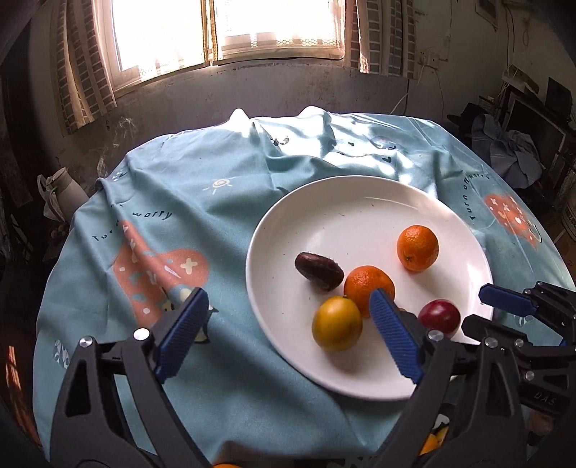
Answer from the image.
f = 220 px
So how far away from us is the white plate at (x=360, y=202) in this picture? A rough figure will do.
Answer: Depth: 27 cm.
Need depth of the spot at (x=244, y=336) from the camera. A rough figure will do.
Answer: 13 cm or so.
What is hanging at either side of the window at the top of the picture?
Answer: Those are patterned curtains.
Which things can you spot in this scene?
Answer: White oval dish, fruit-like items, patterned tablecloth, black gripper, window, curtains, pitcher
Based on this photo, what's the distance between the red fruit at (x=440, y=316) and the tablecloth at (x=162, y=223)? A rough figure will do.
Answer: 30 cm
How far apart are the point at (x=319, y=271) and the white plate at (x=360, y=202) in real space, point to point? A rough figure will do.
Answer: Just about 13 cm.
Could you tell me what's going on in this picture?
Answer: Black gripper fingers reach over a table covered in a blue-green patterned cloth, where a large white oval dish holds several colourful, fruit-like items in front of a window.
